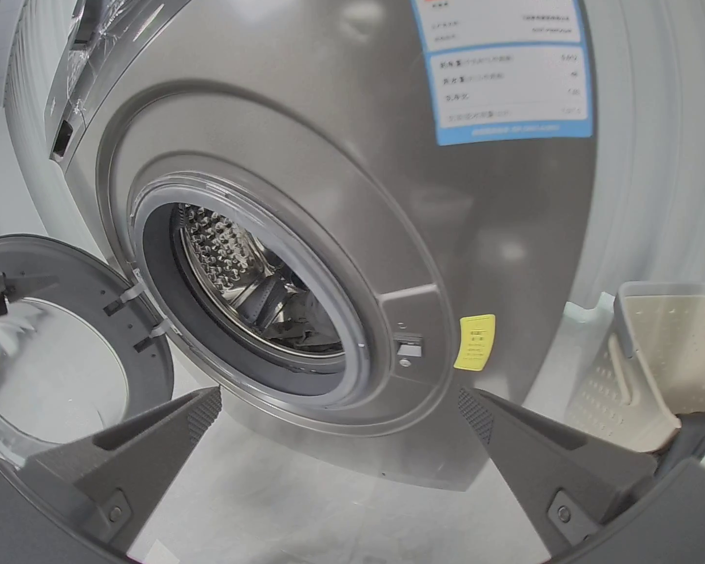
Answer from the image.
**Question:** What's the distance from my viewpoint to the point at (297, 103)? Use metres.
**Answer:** 0.101 metres

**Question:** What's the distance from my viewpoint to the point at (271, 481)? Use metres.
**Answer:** 0.497 metres

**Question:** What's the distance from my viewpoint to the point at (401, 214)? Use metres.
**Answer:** 0.124 metres

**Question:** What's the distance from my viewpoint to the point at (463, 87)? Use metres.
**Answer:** 0.077 metres

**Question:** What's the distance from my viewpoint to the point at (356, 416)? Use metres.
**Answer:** 0.302 metres

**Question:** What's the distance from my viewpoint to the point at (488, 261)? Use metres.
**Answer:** 0.121 metres

